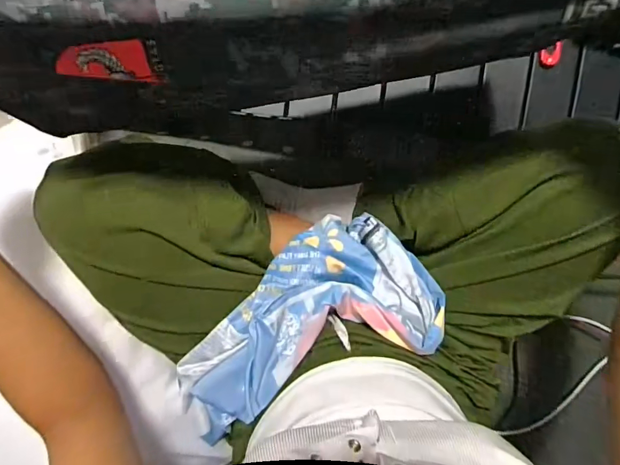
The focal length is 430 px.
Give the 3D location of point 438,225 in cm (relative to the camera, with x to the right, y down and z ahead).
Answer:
(14.8, -0.8, 49.4)

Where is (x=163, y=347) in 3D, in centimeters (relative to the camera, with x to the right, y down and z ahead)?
(-17.4, 13.7, 51.1)

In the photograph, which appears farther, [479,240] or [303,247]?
[303,247]

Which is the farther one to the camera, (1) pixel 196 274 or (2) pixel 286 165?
(2) pixel 286 165

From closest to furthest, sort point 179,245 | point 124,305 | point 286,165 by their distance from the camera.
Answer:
point 179,245 < point 124,305 < point 286,165

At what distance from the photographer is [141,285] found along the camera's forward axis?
1.580ft

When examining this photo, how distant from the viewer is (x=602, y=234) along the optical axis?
40.7 centimetres

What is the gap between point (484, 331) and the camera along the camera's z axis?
49.4 centimetres

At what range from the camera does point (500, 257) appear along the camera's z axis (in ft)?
1.520

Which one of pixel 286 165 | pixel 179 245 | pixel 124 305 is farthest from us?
pixel 286 165

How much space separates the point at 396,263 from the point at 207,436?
314 mm

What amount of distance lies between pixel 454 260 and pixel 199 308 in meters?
0.308

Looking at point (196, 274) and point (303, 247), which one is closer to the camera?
point (196, 274)

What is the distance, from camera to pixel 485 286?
1.568 ft

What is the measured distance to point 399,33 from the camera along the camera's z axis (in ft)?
0.956

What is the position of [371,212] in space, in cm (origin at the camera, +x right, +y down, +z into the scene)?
(8.0, -2.6, 55.2)

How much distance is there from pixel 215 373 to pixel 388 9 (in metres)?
0.395

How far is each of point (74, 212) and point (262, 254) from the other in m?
0.201

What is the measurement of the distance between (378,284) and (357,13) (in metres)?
0.335

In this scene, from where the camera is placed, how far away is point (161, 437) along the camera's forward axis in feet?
1.570

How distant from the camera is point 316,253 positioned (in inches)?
19.96

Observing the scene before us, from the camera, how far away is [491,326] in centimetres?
49.0

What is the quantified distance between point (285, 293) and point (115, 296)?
7.30 inches
